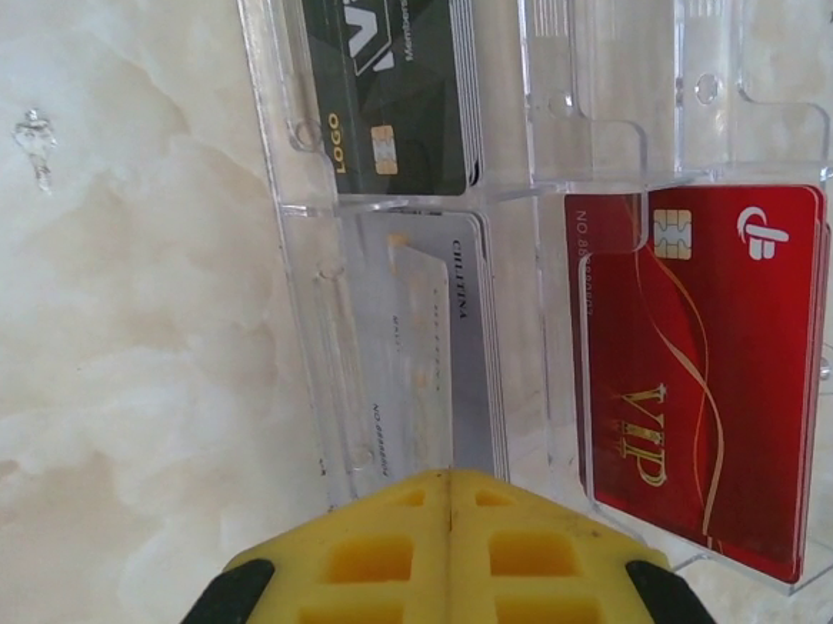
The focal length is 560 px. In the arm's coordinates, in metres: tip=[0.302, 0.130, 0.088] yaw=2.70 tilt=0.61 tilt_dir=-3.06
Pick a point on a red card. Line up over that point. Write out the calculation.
Red card: pixel (697, 327)
Where the gripper would land: (306, 372)
Error right in the image ≈ 0.064 m
Error up in the image ≈ 0.022 m
Image right, in the arm's axes = (cos(yaw), sin(yaw)) = (cos(2.70), sin(2.70)) = (-0.904, 0.427)
Image up, in the arm's axes = (-sin(yaw), cos(yaw)) = (-0.427, -0.904)
Move = error right * image right + error up * image up = 0.064 * (-0.904, 0.427) + 0.022 * (-0.427, -0.904) = (-0.067, 0.007) m
Target = tip + move = (0.302, 0.130) + (-0.067, 0.007) = (0.235, 0.137) m
Distance to move = sqrt((-0.067)^2 + 0.007^2) = 0.067 m
Lined up before moving (within 0.02 m)? 0.067 >= 0.02, so no
